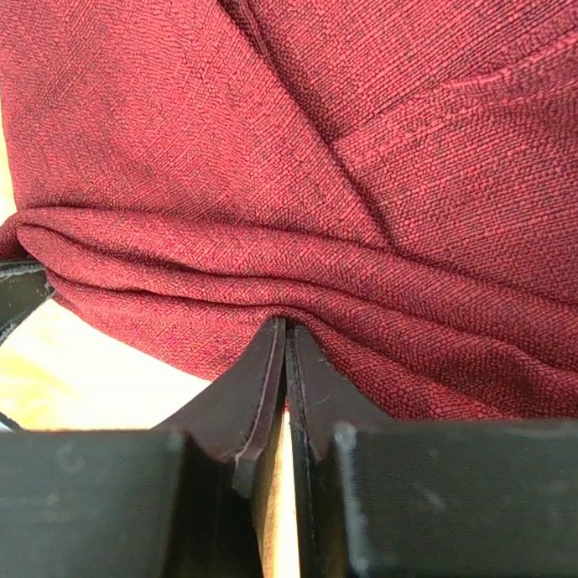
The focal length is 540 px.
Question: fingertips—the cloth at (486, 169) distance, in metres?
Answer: 0.067 metres

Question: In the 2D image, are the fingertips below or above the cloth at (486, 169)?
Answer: below

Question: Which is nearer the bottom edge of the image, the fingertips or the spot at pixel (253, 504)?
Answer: the spot at pixel (253, 504)

